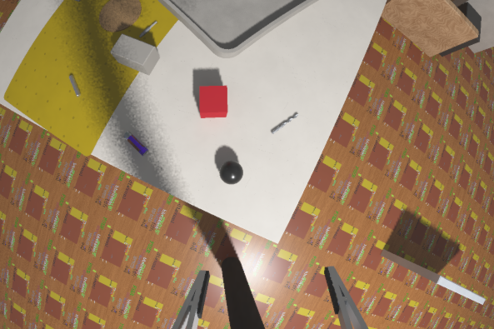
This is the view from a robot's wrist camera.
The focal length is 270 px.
[request] Is the block at 135,54 located at the right of the gripper, in this picture? Write 1 for yes and 0 for no.
[reply] 0
[request] Is the arm lined up on the drill bit at 283,124, give or take 1.6 cm? Write 1 for yes and 0 for no.
[reply] 0
[request] Which is the shorter reach from the fingertips, the battery or the ball?
[reply] The ball
[request] Give me the fingertip distance to the cube at 213,102.
[reply] 32.4 cm
[request] Fingertips to pixel 297,176: how far?
[reply] 34.7 cm
[request] How far to the left or right of where the gripper is pointing is pixel 192,200?
[reply] Left by 12.2 cm
